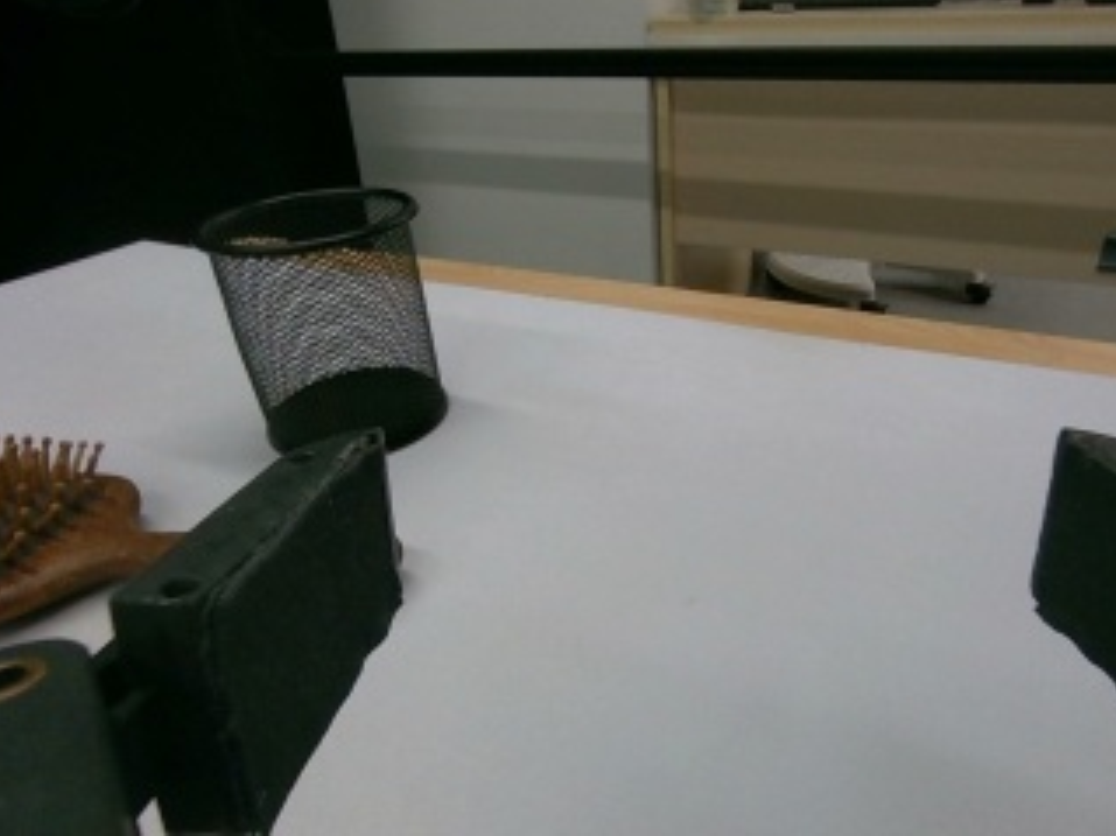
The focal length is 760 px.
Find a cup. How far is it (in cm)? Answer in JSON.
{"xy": [309, 250], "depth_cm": 28.5}
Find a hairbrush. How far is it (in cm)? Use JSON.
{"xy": [26, 533], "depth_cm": 26.0}
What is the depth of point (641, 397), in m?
0.374
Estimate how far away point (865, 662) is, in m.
0.225
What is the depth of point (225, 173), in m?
1.412
